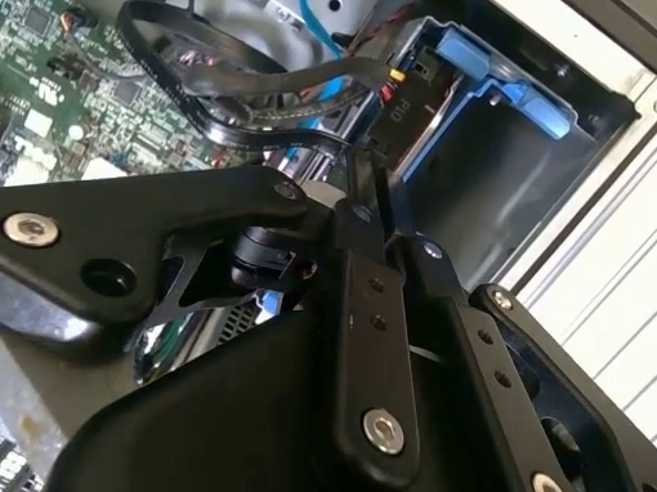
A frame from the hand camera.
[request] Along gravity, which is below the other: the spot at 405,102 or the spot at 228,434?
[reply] the spot at 405,102
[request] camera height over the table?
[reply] 0.312 m
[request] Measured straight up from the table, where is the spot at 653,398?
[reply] 0.000 m
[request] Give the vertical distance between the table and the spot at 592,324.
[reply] 0.000 m
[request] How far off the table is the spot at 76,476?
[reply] 0.271 m
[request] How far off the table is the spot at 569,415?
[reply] 0.232 m
